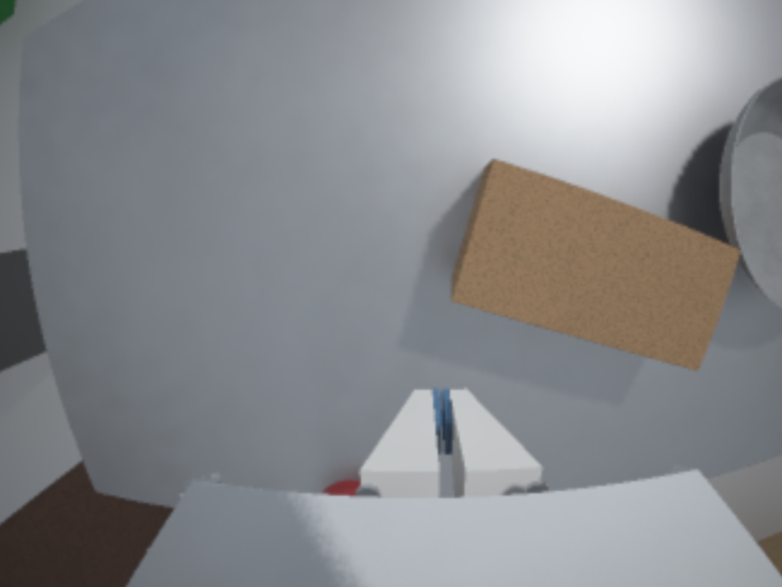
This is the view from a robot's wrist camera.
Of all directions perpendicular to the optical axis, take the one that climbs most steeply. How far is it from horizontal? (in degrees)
14

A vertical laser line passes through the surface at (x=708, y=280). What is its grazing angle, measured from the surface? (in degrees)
90

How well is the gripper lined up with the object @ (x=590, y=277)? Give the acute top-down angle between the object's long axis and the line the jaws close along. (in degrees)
16

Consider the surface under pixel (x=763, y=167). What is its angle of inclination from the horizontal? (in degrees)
0

